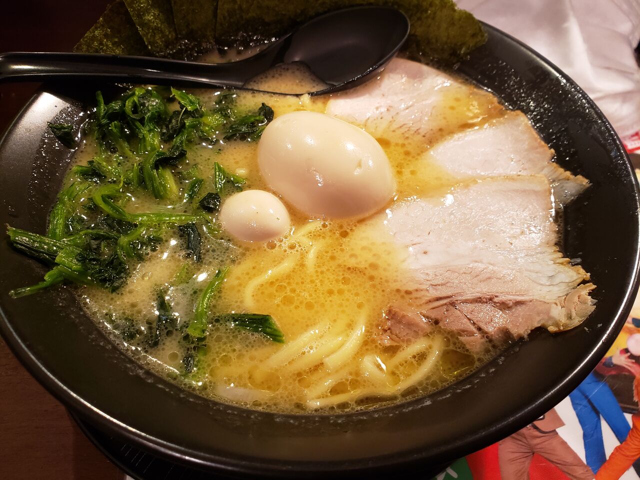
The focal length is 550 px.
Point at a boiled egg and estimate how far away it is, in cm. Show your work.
Location: (324, 165)
Opposite edges: (260, 138), (392, 194)
Size in the image = √((392 - 260)² + (194 - 138)²) = 143 px
True size ≈ 5.2 cm
Depth = focal length × true size / size in the image = 550 × 5.2 / 143 = 20.0 cm
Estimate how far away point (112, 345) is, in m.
0.171
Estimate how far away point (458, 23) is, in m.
0.242
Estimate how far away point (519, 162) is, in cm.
22.4
